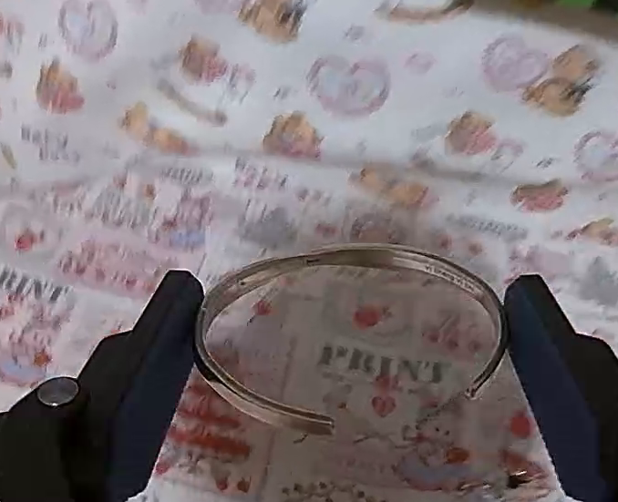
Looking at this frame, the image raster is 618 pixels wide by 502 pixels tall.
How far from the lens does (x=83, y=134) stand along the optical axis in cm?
29.9

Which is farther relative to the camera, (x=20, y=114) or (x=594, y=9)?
(x=20, y=114)

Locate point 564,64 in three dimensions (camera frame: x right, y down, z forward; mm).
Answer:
(112, -78, 215)

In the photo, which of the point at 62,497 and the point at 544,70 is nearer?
the point at 62,497

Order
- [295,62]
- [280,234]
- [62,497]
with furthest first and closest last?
[280,234] > [295,62] > [62,497]

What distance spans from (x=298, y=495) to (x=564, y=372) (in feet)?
0.45

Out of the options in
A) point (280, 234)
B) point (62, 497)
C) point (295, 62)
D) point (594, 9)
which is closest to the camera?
point (62, 497)

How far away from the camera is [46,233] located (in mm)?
271

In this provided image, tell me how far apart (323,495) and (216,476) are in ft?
0.13

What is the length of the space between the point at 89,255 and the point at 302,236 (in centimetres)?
10.8

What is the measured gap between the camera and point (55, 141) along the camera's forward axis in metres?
0.30

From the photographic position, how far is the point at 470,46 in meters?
0.22

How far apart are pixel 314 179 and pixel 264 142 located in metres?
0.04

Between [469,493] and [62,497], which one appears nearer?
[62,497]

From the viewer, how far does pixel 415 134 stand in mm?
257

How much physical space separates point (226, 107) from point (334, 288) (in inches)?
4.06

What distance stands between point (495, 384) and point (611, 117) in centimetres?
13.4

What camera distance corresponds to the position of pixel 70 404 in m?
0.08

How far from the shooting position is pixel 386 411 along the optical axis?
21.7cm

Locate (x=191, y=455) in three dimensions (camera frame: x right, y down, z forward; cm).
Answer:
(-4.5, 8.0, 20.3)

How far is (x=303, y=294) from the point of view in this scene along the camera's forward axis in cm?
25.6

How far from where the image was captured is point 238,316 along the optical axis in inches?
9.65

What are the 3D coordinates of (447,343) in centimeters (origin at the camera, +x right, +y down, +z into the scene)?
(6.0, 4.2, 24.1)
